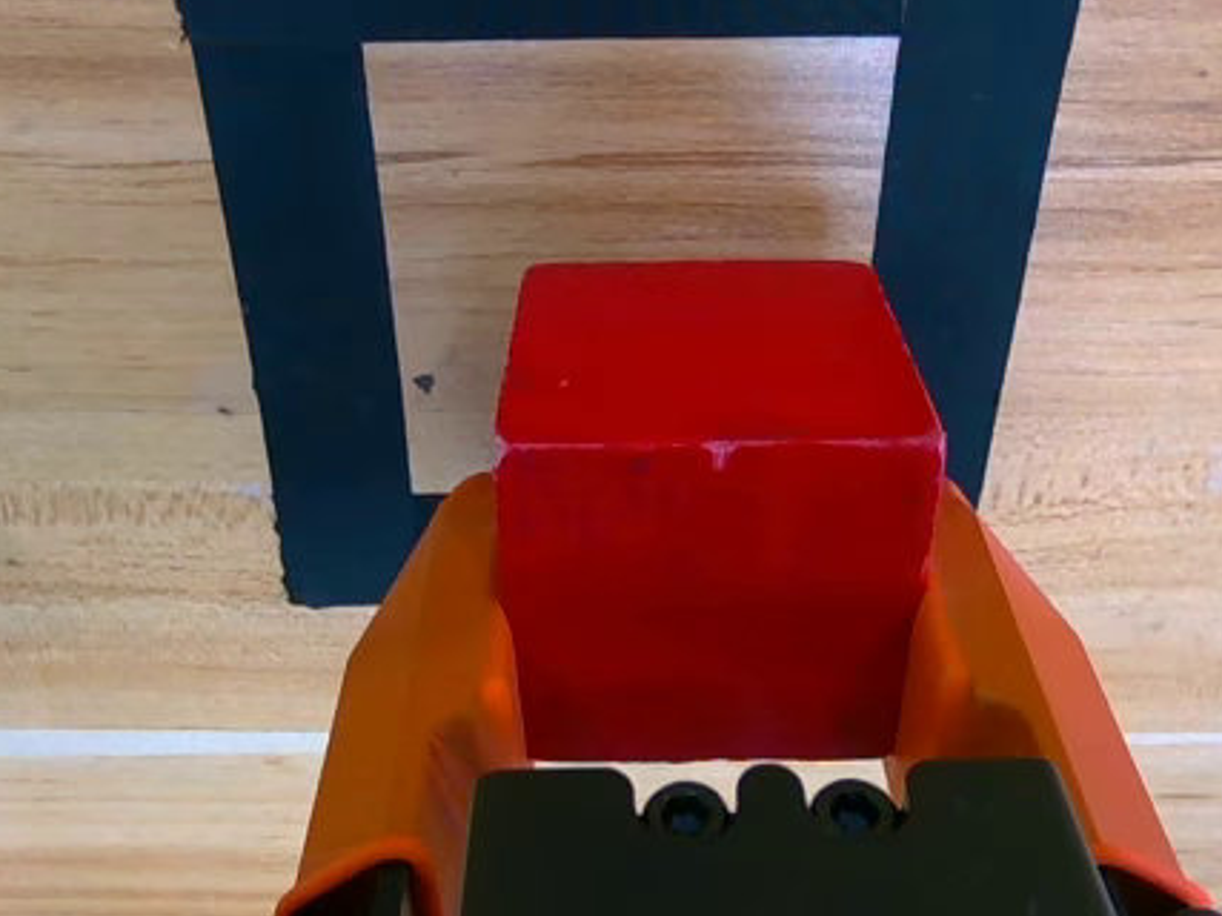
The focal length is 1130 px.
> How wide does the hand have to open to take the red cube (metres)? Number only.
0.041
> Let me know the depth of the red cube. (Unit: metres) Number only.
0.101
